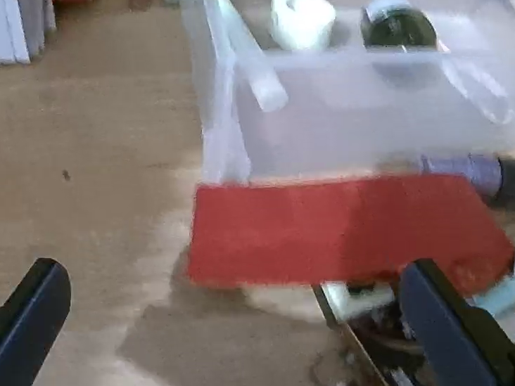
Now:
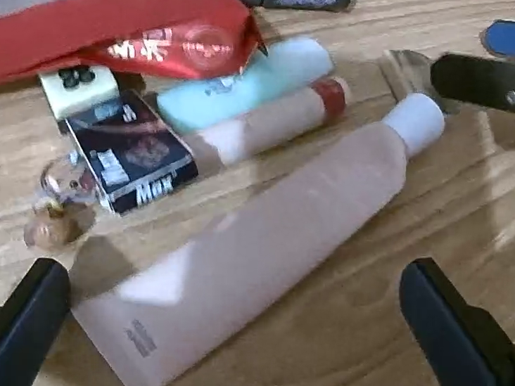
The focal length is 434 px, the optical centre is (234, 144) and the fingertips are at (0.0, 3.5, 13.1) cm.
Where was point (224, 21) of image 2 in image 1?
[491, 253]
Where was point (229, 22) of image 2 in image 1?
[495, 254]
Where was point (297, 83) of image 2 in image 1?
out of view
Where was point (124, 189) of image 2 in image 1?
out of view
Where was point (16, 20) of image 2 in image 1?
[285, 201]
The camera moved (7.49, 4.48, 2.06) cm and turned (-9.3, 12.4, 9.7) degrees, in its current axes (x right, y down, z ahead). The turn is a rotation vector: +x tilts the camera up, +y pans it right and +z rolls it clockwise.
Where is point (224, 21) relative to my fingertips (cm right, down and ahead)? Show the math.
In image 1: (491, 253)
Lens distortion: too large to triangulate
Depth by eye ≈ 14.3 cm
Right of the camera ≈ -0.4 cm
Down from the camera ≈ -4.2 cm
Offset = (right, down, depth) - fingertips = (-0.4, -4.2, 14.3) - (0.0, 3.5, 13.1) = (-0.4, -7.7, 1.2) cm
Between the fingers? no
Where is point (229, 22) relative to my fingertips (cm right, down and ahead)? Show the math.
In image 1: (495, 254)
Lens distortion: too large to triangulate
Depth by eye ≈ 14.3 cm
Right of the camera = (x - centre x) * depth / focal length = (229 - 234) * 14.3 / 434 = -0.2 cm
Down from the camera = (y - centre y) * depth / focal length = (22 - 144) * 14.3 / 434 = -4.0 cm
Offset = (right, down, depth) - fingertips = (-0.2, -4.0, 14.3) - (0.0, 3.5, 13.1) = (-0.2, -7.5, 1.2) cm
Between the fingers? no
